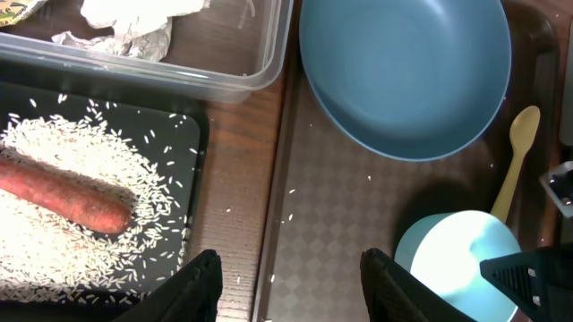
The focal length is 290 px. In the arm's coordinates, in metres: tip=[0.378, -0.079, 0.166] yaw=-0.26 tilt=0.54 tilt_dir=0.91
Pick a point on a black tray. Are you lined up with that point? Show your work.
Black tray: pixel (351, 196)
Where the gripper would land: (243, 206)
Error right in the image ≈ 0.103 m
Error up in the image ≈ 0.008 m
Image right, in the arm's axes = (cos(yaw), sin(yaw)) = (cos(-0.26), sin(-0.26)) = (0.966, -0.257)
Image up, in the arm's axes = (-sin(yaw), cos(yaw)) = (0.257, 0.966)
Move = error right × image right + error up × image up = 0.103 × (0.966, -0.257) + 0.008 × (0.257, 0.966) = (0.102, -0.019) m
New position = tip + move = (0.378, -0.079) + (0.102, -0.019) = (0.480, -0.098) m
Distance to move = √(0.102² + (-0.019)²) = 0.104 m
Lined up (within 0.02 m)? 0.104 ≥ 0.02, so no
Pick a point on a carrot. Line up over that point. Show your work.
Carrot: pixel (78, 202)
Where the gripper would land: (243, 206)
Error right in the image ≈ -0.123 m
Error up in the image ≈ 0.007 m
Image right, in the arm's axes = (cos(yaw), sin(yaw)) = (cos(-0.26), sin(-0.26)) = (0.966, -0.257)
Image up, in the arm's axes = (-sin(yaw), cos(yaw)) = (0.257, 0.966)
Move = error right × image right + error up × image up = -0.123 × (0.966, -0.257) + 0.007 × (0.257, 0.966) = (-0.117, 0.038) m
New position = tip + move = (0.378, -0.079) + (-0.117, 0.038) = (0.261, -0.041) m
Distance to move = √((-0.117)² + 0.038²) = 0.123 m
Lined up before the move (within 0.02 m)? 0.123 ≥ 0.02, so no
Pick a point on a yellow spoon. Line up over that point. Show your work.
Yellow spoon: pixel (525, 122)
Where the gripper would land: (243, 206)
Error right in the image ≈ 0.304 m
Error up in the image ≈ 0.088 m
Image right, in the arm's axes = (cos(yaw), sin(yaw)) = (cos(-0.26), sin(-0.26)) = (0.966, -0.257)
Image up, in the arm's axes = (-sin(yaw), cos(yaw)) = (0.257, 0.966)
Move = error right × image right + error up × image up = 0.304 × (0.966, -0.257) + 0.088 × (0.257, 0.966) = (0.316, 0.007) m
New position = tip + move = (0.378, -0.079) + (0.316, 0.007) = (0.694, -0.072) m
Distance to move = √(0.316² + 0.007²) = 0.316 m
Lined up before the move (within 0.02 m)? 0.316 ≥ 0.02, so no
